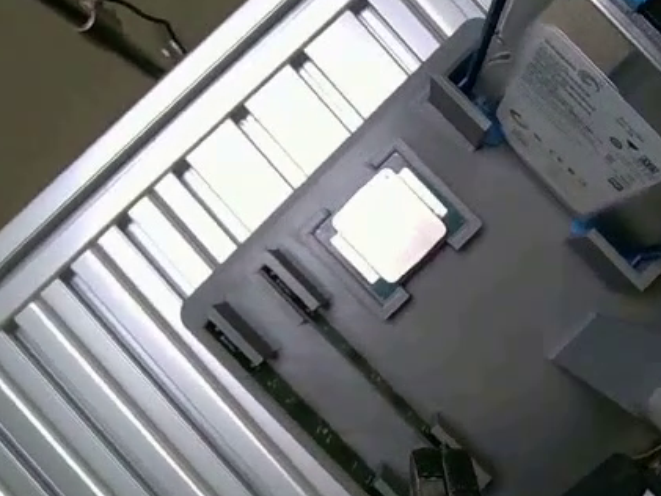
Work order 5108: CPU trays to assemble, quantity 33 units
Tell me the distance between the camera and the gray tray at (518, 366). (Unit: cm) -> 28.5
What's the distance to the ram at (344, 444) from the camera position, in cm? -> 29.1
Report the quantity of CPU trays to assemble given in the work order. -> The work order calls for 33 units.
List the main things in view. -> In view are a CPU, two RAM sticks, a hard drive with a white label, a gray holder plate and a slatted metal surface.
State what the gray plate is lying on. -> The gray plate is lying on a slatted, shiny metal surface.
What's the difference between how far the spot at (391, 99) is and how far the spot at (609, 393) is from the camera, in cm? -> 10.8
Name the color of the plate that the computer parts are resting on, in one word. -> Gray
